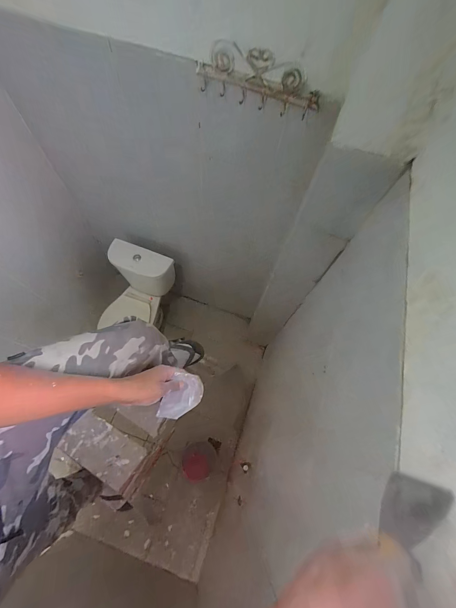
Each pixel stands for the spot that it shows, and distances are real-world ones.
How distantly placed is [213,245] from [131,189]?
54.8cm

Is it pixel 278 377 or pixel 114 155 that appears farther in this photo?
pixel 278 377

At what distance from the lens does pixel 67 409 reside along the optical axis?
410mm

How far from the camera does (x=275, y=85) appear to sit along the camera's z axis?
0.718 meters

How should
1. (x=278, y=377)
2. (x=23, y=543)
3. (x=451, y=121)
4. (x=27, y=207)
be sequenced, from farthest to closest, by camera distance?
(x=278, y=377) → (x=27, y=207) → (x=451, y=121) → (x=23, y=543)

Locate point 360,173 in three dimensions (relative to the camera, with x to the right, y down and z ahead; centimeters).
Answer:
(37.1, -36.4, 71.0)

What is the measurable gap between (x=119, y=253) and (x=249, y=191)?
92.7cm

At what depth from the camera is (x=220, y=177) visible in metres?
1.146

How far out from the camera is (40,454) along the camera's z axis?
446 mm

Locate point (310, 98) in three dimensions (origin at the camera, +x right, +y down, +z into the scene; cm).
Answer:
(24.3, -60.5, 74.7)

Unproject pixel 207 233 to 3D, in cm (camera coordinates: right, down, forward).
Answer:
(-12.0, -42.0, 151.2)

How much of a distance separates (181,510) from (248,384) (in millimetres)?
958

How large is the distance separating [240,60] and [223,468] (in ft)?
7.175

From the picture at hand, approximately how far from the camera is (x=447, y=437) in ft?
0.980

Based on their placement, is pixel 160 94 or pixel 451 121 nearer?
pixel 451 121

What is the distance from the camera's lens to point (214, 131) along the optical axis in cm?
93.7

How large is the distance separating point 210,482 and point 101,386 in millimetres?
1780

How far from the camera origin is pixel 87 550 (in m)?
1.601

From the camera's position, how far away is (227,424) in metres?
1.976

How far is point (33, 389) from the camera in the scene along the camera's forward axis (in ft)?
1.217

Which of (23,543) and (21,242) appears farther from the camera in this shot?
(21,242)

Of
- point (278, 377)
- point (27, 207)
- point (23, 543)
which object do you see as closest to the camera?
point (23, 543)

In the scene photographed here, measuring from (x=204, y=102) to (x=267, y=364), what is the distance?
1720mm
